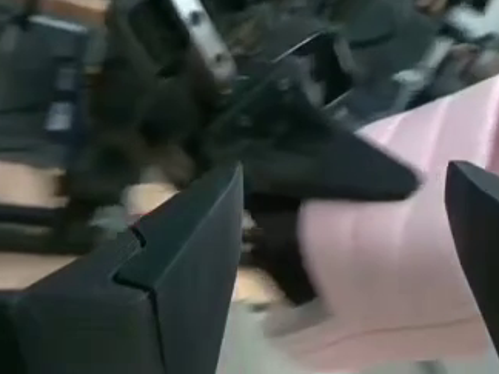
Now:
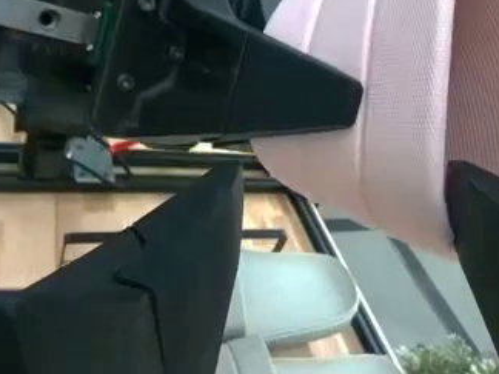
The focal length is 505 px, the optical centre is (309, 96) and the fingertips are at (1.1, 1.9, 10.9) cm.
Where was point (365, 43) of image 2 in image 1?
[424, 162]
